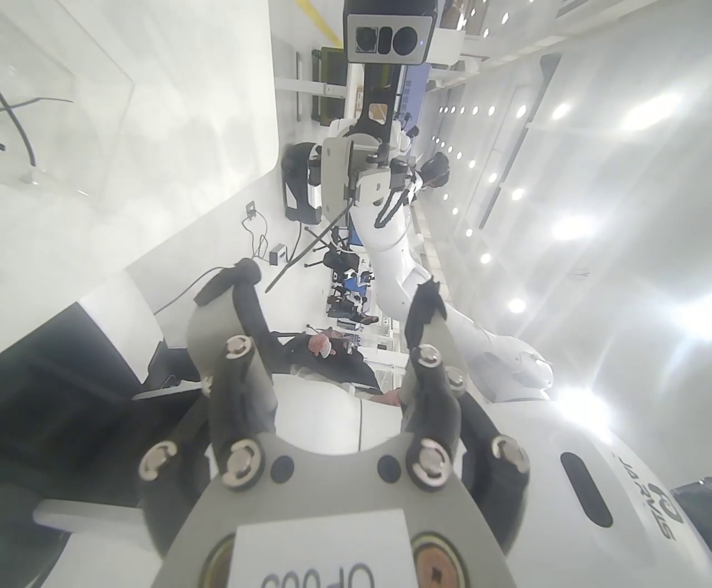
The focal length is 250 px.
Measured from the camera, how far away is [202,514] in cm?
5.2

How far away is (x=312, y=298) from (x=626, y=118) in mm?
5200

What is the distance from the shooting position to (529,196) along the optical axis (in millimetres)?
4749

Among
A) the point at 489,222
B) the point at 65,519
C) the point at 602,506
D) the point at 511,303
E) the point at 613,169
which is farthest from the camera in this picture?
the point at 489,222

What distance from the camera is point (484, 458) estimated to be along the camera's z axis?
0.067m

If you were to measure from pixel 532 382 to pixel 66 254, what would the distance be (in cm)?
66.6

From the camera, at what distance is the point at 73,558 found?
38.5 cm

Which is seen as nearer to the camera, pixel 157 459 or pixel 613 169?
pixel 157 459

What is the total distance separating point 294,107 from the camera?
81.35 inches

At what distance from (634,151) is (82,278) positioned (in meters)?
5.645

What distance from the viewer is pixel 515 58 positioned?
484.4 centimetres

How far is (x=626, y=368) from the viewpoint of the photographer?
334.6cm

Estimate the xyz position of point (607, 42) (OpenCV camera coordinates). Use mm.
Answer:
(4007, -3775, 3739)

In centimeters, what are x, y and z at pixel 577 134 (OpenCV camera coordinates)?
(384.0, -257.9, 405.7)

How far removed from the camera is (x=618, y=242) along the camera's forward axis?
352.0cm

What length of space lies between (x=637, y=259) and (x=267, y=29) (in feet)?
16.409

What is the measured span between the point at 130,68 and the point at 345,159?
22.0cm

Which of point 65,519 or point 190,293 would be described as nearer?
point 65,519

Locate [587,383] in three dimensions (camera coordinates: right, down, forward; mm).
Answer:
(3689, 1369, 3731)

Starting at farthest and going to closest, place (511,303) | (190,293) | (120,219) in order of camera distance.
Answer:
(511,303) > (190,293) > (120,219)

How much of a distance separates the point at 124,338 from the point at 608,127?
236.20 inches

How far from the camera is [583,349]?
380.9cm
